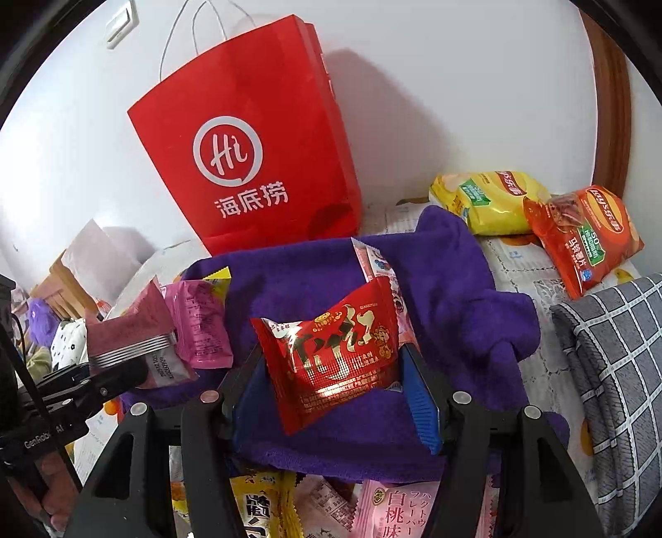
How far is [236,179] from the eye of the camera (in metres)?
0.252

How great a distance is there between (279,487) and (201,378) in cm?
13.3

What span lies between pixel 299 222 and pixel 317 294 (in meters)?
0.095

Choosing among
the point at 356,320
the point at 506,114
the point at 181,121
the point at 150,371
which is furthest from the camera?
the point at 506,114

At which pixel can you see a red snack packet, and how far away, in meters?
[335, 352], 0.100 meters

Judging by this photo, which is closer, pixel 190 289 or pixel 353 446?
pixel 353 446

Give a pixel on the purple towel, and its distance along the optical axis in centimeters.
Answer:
(455, 290), 19.3 centimeters

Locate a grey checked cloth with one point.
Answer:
(612,364)

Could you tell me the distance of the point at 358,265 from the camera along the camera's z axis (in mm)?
254

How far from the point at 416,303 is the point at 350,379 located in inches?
4.96

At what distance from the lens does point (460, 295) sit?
0.185m

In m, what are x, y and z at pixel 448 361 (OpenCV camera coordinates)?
(0.079, 0.057, 0.161)

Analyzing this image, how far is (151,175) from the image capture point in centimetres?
36.9

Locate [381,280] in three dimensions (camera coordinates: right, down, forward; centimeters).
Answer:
(2.1, -0.1, 11.5)

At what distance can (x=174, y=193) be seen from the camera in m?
0.268

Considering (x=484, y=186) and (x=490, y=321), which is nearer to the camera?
(x=490, y=321)

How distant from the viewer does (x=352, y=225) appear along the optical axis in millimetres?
298

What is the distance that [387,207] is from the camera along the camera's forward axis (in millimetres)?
363

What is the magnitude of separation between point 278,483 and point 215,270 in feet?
0.840

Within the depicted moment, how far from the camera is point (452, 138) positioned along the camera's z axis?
29.8cm
